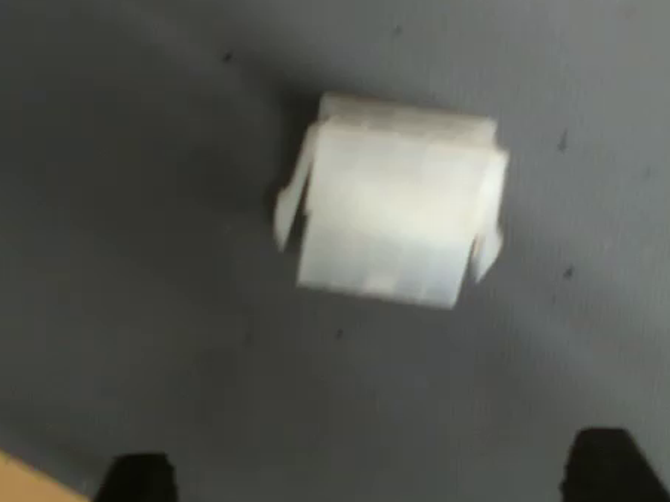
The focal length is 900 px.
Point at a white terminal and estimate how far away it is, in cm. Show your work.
Pixel: (391, 198)
Edge pixels: (283, 185), (497, 218)
Span in pixels = sqrt((497 - 283)^2 + (218 - 185)^2) = 217 px
Physical span: about 3.0 cm
Depth = focal length * physical span / span in pixels = 900 * 3.0 / 217 = 12.4 cm
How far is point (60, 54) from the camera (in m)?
0.122
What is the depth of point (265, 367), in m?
0.144
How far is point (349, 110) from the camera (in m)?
0.121
